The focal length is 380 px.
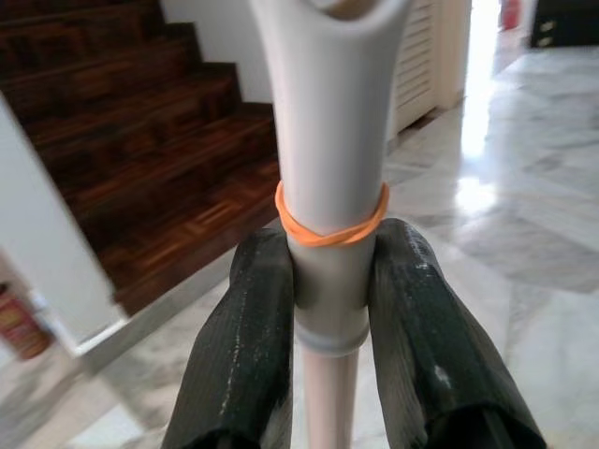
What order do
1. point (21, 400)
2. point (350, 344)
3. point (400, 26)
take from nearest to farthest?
point (400, 26) → point (350, 344) → point (21, 400)

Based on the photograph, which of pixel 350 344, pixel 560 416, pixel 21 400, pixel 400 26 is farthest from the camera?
pixel 21 400

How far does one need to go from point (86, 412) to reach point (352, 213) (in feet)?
3.790

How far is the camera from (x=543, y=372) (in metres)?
0.879

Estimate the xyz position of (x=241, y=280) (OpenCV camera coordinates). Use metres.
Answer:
(-0.012, 0.011, 0.074)

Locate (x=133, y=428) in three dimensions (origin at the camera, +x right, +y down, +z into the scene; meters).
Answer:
(-0.401, 0.490, 0.909)

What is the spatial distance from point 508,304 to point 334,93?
45.39 inches

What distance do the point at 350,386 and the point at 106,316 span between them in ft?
3.595

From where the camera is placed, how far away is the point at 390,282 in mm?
72

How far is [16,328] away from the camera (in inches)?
42.83

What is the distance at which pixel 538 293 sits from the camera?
3.459 ft

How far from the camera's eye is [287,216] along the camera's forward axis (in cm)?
7.8

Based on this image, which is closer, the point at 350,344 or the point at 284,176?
the point at 284,176

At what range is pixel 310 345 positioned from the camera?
4.07 inches

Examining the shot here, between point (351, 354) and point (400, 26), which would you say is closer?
point (400, 26)

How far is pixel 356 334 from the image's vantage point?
0.100 meters

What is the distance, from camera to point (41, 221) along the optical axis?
89.3 centimetres

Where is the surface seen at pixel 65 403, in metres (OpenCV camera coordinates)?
(-0.617, 0.470, 0.995)

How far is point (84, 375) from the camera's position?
1.059 meters

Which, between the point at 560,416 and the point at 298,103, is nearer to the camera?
the point at 298,103

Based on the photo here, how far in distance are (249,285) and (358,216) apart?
0.080 ft
